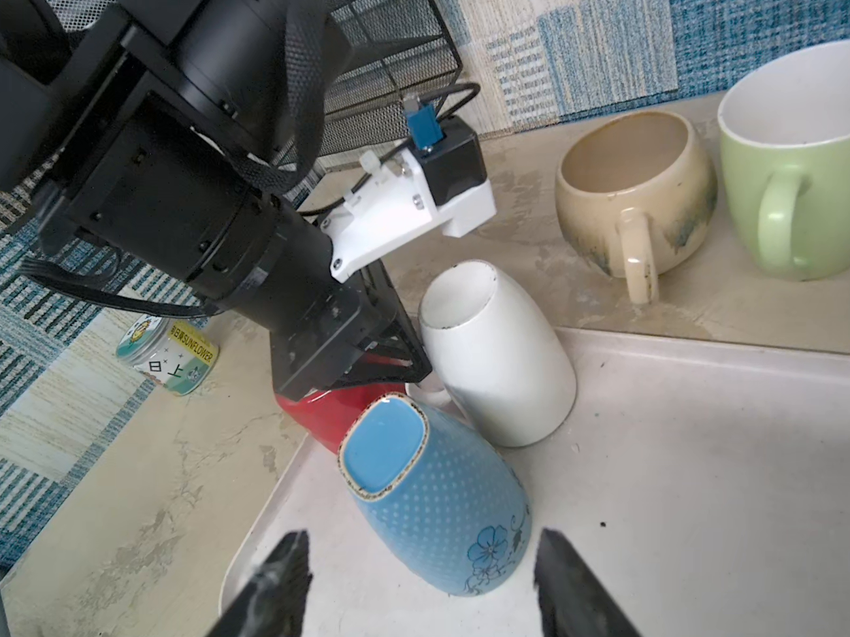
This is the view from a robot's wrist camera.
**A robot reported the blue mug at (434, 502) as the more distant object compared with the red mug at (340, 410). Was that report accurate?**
no

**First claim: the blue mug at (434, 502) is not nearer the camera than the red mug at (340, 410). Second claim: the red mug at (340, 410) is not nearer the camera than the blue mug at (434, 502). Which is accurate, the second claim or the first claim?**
the second claim

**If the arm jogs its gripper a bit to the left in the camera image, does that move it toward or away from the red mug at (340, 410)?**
toward

